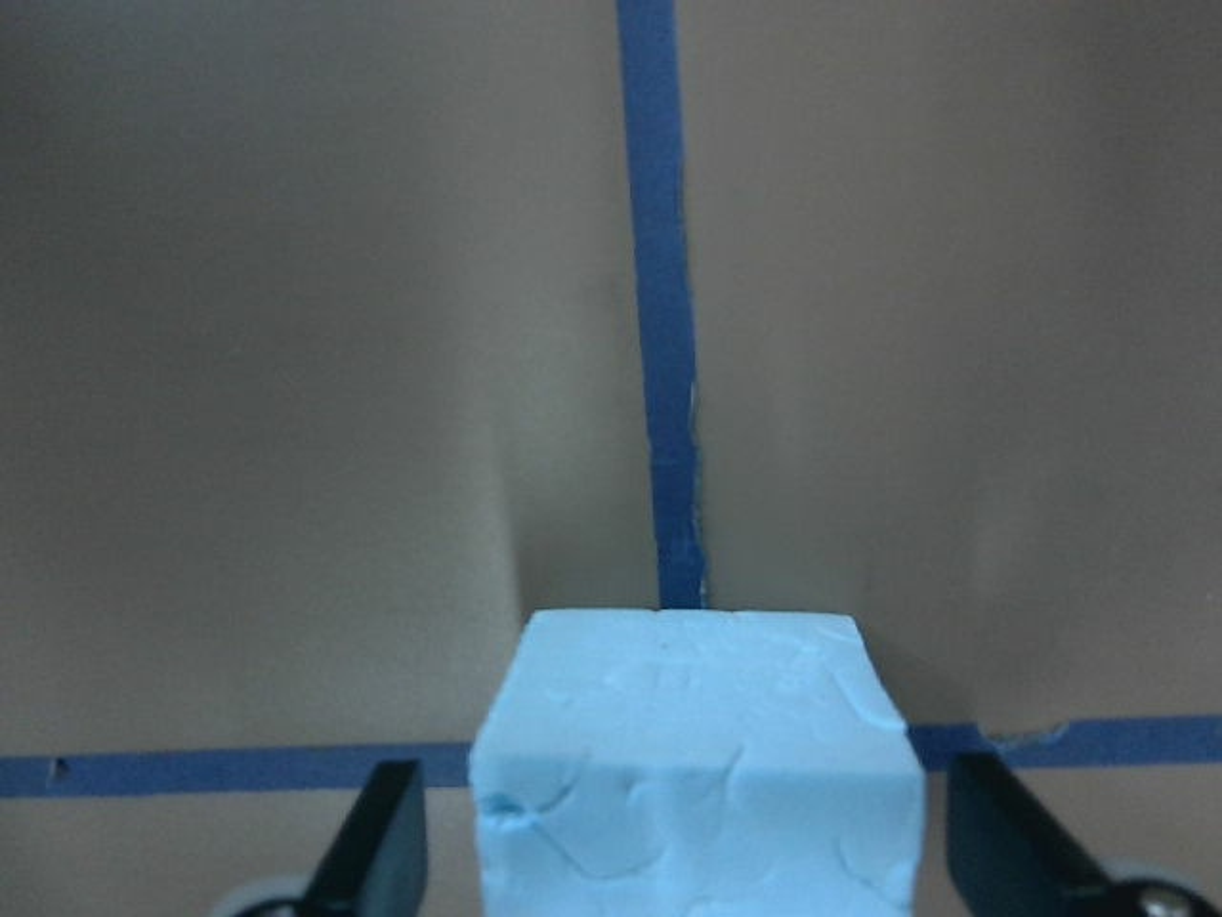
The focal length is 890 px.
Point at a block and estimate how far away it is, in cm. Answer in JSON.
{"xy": [676, 763], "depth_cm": 11.3}
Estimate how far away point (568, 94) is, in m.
0.159
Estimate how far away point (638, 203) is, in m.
0.161
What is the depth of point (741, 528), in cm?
16.9
